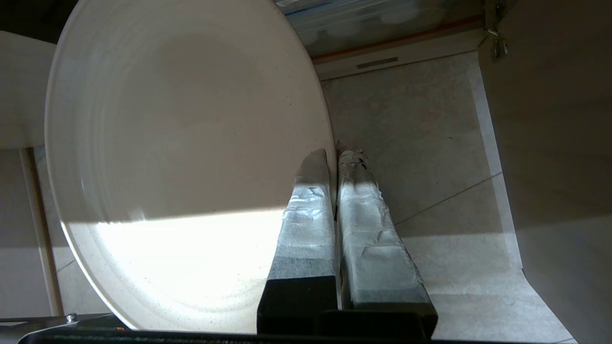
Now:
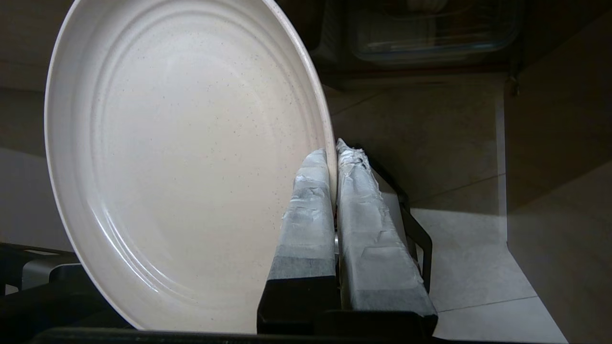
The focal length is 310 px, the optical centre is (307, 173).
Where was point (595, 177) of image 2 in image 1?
out of view
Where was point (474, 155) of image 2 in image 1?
[454, 153]
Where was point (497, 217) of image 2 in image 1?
[500, 235]
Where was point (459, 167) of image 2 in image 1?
[438, 174]
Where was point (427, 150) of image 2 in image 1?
[392, 157]
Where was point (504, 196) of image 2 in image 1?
[505, 203]
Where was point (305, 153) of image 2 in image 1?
moved
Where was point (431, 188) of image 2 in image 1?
[406, 206]
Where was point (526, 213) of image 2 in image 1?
[553, 237]
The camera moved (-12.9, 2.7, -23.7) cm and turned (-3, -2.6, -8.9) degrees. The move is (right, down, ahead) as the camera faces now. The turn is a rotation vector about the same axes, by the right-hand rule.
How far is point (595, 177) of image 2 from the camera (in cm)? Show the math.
In image 1: out of view, so can't triangulate
Depth ≈ 35.0 cm
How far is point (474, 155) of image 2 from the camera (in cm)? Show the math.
In image 1: (454, 153)
Lens distortion: small
With the camera's turn undone = (454, 153) rotated by (3, 2.6, 8.9) degrees = (475, 161)
Shift in y = 161 - 155 = 6 px, too small to triangulate
Depth ≈ 82.6 cm
